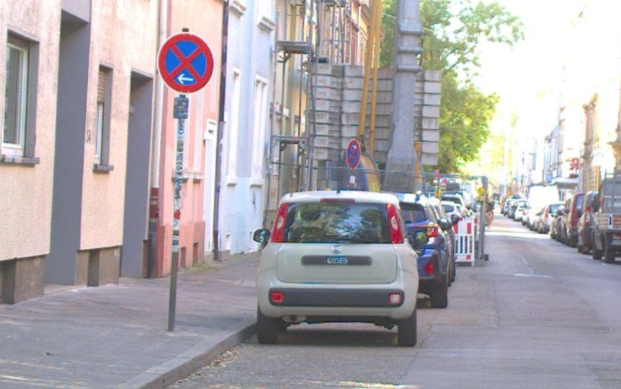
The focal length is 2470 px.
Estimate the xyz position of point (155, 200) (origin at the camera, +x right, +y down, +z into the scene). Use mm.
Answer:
(-2300, 84, 36485)

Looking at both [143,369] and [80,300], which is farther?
[80,300]

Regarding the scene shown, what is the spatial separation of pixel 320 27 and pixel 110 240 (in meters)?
32.0

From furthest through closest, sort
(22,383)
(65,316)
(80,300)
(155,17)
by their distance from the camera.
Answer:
(155,17), (80,300), (65,316), (22,383)

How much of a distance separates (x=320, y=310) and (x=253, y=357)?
210 cm

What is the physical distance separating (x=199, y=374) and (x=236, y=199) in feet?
84.8

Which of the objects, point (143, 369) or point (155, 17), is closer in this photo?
point (143, 369)

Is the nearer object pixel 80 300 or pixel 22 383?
pixel 22 383

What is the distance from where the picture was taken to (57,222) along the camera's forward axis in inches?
1066

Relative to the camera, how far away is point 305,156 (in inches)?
2451

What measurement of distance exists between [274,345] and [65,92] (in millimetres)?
4604

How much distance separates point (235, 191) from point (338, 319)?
20224mm

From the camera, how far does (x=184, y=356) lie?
810 inches

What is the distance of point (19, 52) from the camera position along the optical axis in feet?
80.1

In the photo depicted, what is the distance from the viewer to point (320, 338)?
25.3 meters

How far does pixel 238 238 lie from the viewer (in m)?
45.5

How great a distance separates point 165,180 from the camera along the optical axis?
36.5m

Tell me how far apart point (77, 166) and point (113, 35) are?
167 cm

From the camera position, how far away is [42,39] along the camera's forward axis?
2609cm

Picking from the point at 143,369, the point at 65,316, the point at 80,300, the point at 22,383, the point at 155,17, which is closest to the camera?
the point at 22,383

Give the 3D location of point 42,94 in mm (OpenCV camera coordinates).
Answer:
(-2907, -1069, 26711)

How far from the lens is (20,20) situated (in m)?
24.3

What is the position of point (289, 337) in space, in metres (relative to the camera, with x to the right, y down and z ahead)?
(-0.21, 1.42, 24.68)
